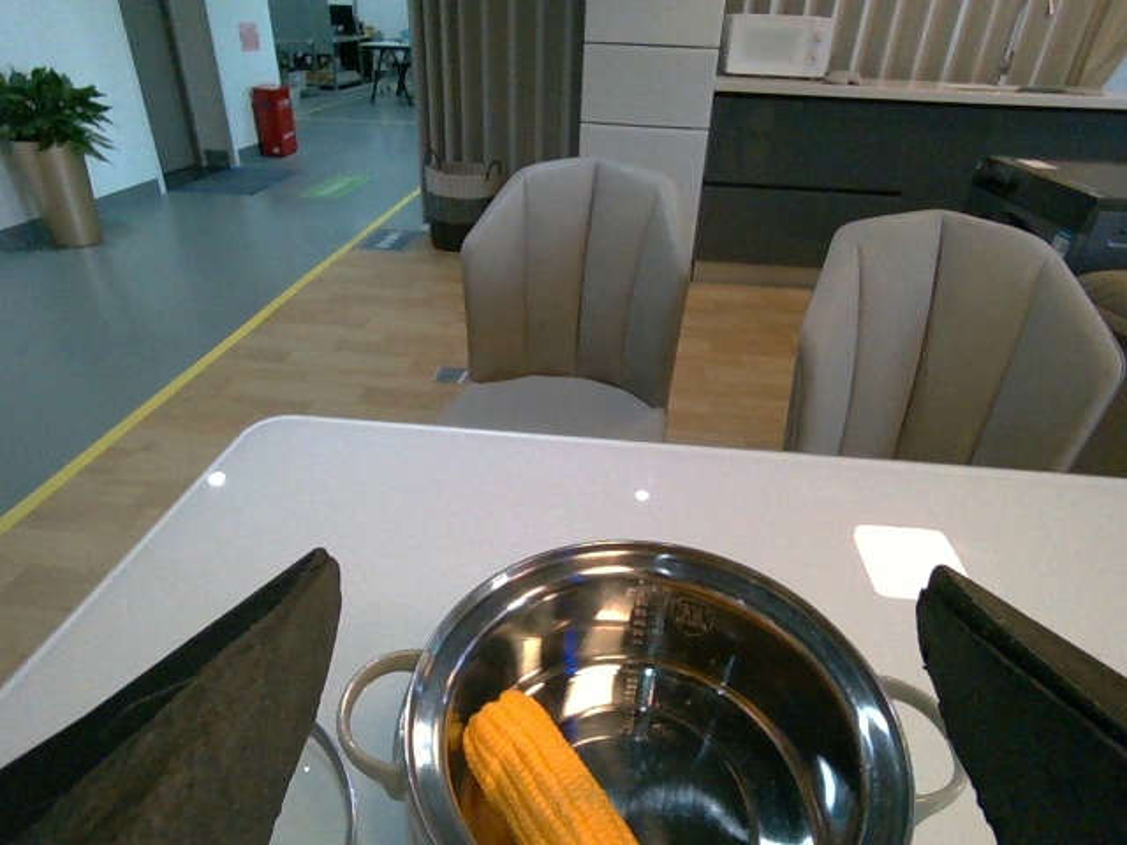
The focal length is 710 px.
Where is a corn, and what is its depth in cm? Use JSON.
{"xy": [537, 777], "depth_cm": 33.7}
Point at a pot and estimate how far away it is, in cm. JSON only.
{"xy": [881, 731], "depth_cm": 34.0}
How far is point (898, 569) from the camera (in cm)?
66.2
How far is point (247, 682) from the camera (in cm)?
7.4
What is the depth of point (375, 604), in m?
0.600
